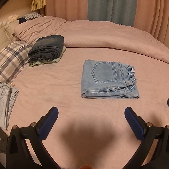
what's the real distance the rolled pink duvet at (105, 33) to the surface at (37, 97)
Answer in millimeters.
=> 639 mm
the surface at (51, 123) further from lens than the rolled pink duvet at (105, 33)
=> no
Looking at this photo, what's the depth of the surface at (63, 112) (millimeters)?
=> 252 mm
I'd like to know the distance between the surface at (51, 123) and the surface at (91, 33). Answer in millimeters.
=> 657 mm
Using depth, how far is the surface at (87, 117) from the surface at (63, 112) (millimeters)?
=> 84 mm
